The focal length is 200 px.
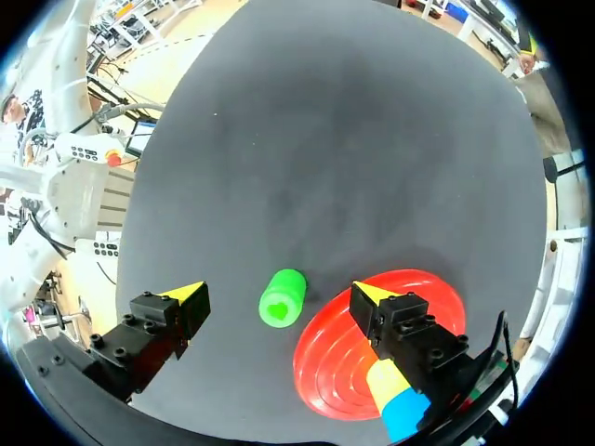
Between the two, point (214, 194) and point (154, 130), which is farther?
point (154, 130)

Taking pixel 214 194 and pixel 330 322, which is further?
pixel 214 194

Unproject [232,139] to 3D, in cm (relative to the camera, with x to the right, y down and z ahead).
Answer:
(-4.9, -7.1, 16.7)

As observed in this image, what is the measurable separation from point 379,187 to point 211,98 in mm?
194

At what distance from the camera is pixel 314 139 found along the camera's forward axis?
0.510ft

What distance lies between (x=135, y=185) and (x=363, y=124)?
10.09 inches

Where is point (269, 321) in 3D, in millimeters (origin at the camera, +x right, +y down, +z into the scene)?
(-9, 58, 97)

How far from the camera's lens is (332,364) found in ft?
0.368

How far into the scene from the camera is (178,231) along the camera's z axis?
168 mm

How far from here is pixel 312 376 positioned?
11.3 centimetres

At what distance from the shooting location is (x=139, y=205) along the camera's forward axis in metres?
0.180

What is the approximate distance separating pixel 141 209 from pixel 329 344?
22.7 centimetres

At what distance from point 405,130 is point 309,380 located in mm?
229

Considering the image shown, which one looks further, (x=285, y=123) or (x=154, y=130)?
(x=154, y=130)

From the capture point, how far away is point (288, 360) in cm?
14.0

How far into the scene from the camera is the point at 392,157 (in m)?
0.144

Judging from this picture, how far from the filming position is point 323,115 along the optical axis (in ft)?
0.513
